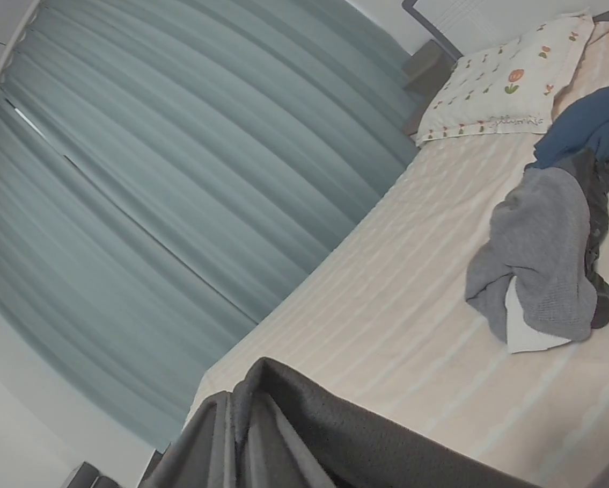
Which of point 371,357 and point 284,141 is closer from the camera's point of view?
point 371,357

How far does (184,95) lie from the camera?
1.275 m

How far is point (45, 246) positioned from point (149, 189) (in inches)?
37.08

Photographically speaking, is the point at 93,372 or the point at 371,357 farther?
the point at 93,372

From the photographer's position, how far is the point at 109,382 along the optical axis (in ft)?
5.412

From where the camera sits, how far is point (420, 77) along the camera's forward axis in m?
1.294

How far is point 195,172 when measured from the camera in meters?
1.376

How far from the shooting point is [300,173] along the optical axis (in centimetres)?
143.5

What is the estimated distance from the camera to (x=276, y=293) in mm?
1567

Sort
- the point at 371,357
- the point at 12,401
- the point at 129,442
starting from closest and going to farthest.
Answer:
1. the point at 371,357
2. the point at 12,401
3. the point at 129,442

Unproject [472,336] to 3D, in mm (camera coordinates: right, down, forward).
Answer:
(268, 137, 408)

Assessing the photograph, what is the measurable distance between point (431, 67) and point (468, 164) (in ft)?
2.462

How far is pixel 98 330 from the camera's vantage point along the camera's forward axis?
1.536m

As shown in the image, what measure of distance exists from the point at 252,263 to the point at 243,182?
445 millimetres

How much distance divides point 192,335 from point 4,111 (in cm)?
213.1

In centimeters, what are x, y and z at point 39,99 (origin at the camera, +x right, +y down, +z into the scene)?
(-163.2, -98.5, 113.4)

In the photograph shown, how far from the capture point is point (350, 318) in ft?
2.382

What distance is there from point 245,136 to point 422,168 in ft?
2.816

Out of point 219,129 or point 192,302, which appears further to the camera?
point 192,302

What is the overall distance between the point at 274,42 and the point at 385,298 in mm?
1358

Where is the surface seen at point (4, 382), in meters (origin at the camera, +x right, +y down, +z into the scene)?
(-2.170, 1.083, 1.139)

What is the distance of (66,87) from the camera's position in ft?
3.781

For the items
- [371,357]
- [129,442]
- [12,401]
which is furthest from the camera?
[129,442]
